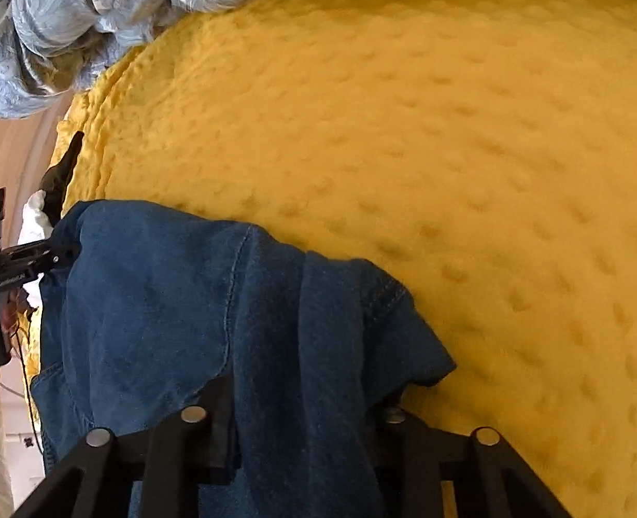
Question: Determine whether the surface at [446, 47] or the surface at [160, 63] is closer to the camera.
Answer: surface at [446, 47]

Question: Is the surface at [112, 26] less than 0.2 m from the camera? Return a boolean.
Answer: false

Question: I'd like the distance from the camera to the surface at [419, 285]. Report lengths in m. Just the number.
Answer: 0.111

